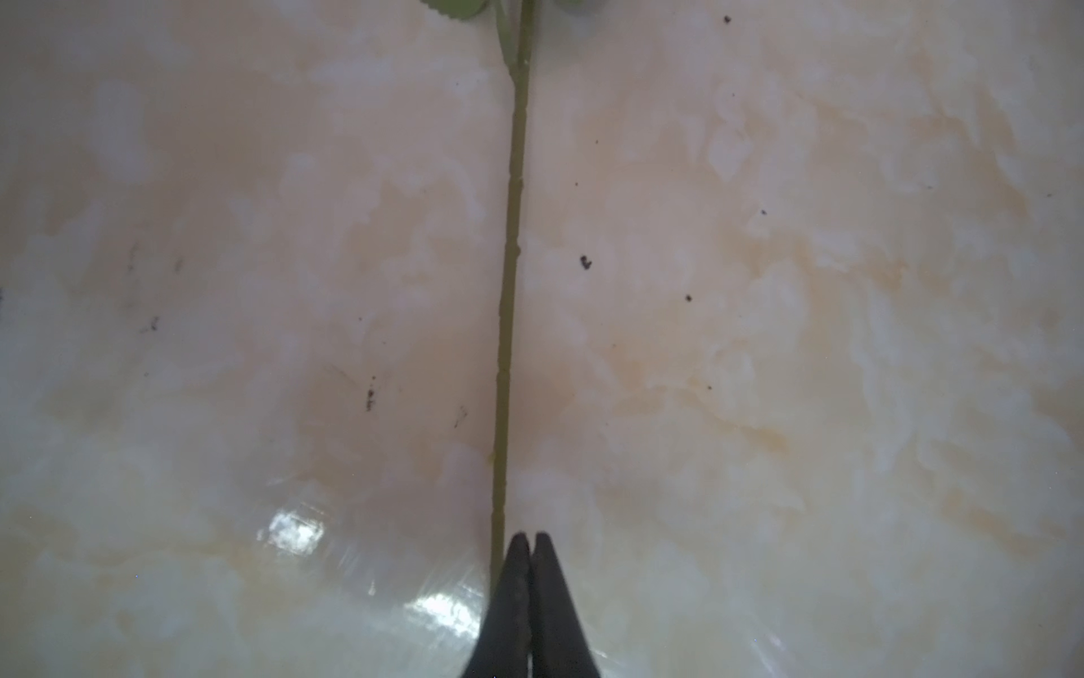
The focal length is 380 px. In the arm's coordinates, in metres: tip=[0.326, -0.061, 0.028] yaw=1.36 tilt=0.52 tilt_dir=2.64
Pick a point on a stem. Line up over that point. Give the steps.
Stem: pixel (521, 76)
Spot straight below the gripper: (512, 520)
Offset right in the image ≈ 0.002 m
Offset up in the image ≈ 0.127 m
Image right, in the arm's axes = (cos(yaw), sin(yaw)) = (cos(1.36), sin(1.36)) = (0.209, 0.978)
Image up, in the arm's axes = (-sin(yaw), cos(yaw)) = (-0.978, 0.209)
Move = offset right × image right + offset up × image up = 0.002 × (0.209, 0.978) + 0.127 × (-0.978, 0.209) = (-0.124, 0.028) m
Target = tip + move = (0.326, -0.061) + (-0.124, 0.028) = (0.202, -0.033) m
Distance to move = √((-0.124)² + 0.028²) = 0.127 m
Lined up to begin with (within 0.02 m)? 0.127 ≥ 0.02, so no
